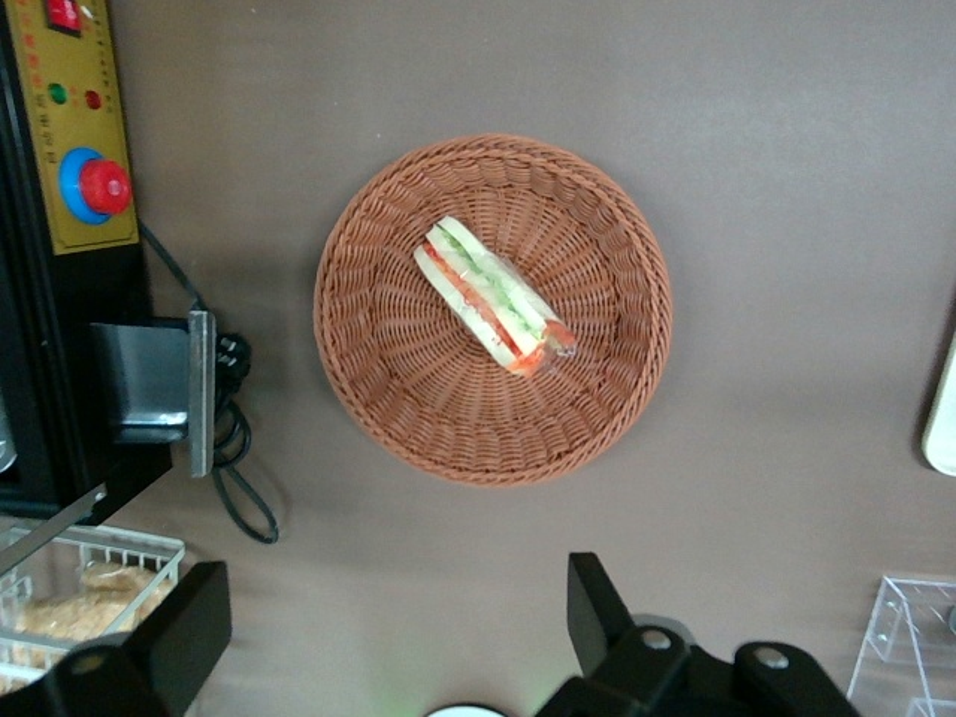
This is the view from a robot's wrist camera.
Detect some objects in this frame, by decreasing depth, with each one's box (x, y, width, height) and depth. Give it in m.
white wire basket: [0, 526, 185, 167], 0.650 m
clear acrylic box: [848, 577, 108, 140], 0.600 m
brown wicker basket: [314, 134, 357, 351], 0.535 m
black yellow control box: [0, 0, 170, 521], 0.446 m
wrapped sandwich: [414, 217, 161, 159], 0.407 m

